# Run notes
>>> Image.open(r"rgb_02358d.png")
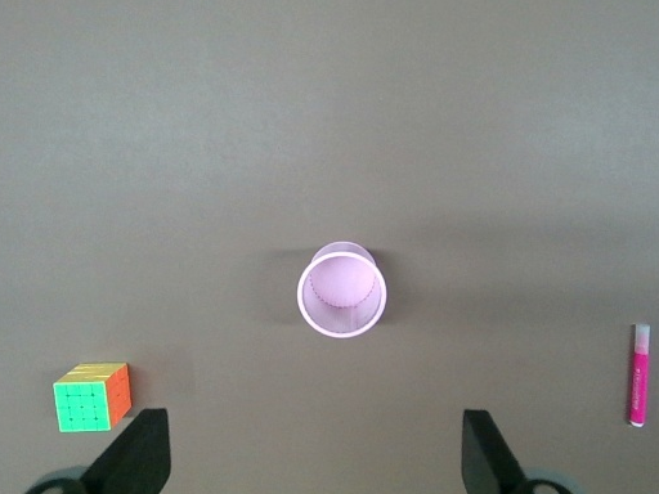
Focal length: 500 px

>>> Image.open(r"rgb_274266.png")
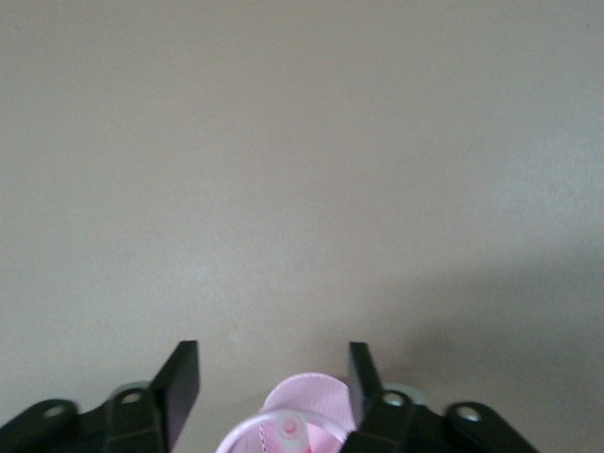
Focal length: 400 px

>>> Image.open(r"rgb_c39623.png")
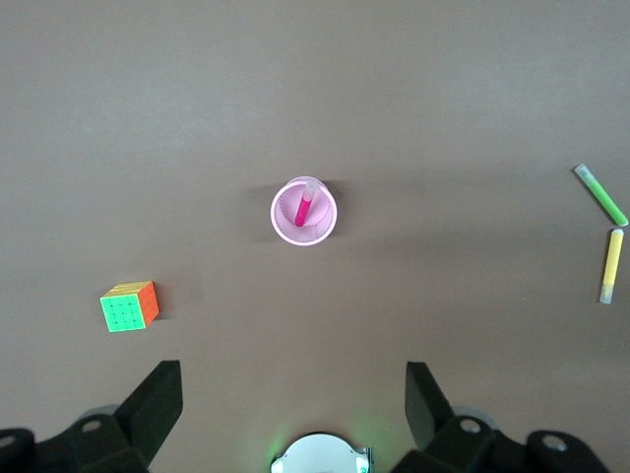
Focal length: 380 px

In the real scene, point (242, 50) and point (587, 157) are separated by 56 centimetres, point to point.
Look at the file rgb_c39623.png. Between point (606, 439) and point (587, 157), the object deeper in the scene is point (606, 439).
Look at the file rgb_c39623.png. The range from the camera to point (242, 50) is 55 centimetres.
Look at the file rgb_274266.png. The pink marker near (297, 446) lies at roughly 20 centimetres from the camera.
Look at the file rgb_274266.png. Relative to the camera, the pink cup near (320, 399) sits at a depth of 26 centimetres.
